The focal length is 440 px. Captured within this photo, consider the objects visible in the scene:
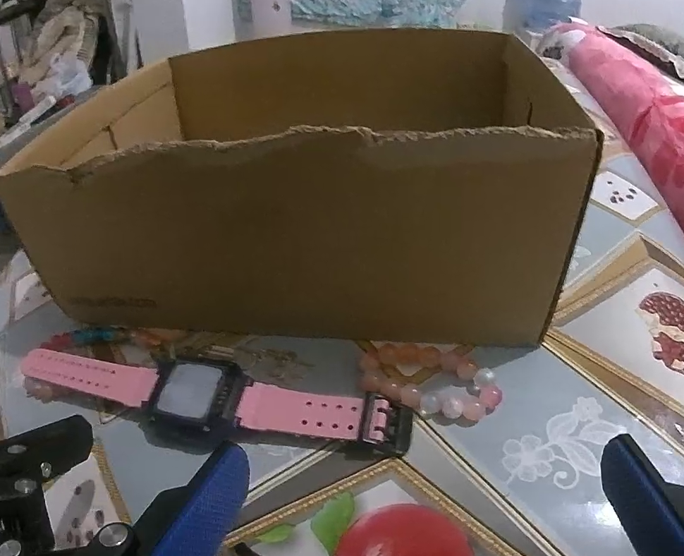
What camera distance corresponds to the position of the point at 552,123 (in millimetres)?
183

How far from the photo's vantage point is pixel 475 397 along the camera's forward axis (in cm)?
17.6

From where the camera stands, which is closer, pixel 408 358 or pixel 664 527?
pixel 664 527

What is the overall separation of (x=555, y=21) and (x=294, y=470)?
6.961 ft

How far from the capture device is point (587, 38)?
0.66m

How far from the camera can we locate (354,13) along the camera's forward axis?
190.8cm

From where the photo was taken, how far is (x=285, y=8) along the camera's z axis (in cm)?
182.5

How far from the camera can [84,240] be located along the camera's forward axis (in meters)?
0.20

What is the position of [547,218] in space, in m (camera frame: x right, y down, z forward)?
(0.075, -0.024, 0.147)

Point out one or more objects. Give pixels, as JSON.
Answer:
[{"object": "peach bead bracelet", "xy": [434, 384]}]

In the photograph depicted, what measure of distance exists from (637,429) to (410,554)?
0.379ft

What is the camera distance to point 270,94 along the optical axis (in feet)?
1.20

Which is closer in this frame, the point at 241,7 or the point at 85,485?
the point at 85,485

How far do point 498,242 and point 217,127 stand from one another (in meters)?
0.33

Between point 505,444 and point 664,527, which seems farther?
point 505,444

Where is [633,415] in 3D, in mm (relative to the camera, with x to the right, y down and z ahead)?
(131, 61, 157)

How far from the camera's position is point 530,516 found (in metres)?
0.14

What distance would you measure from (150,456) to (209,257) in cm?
9.6
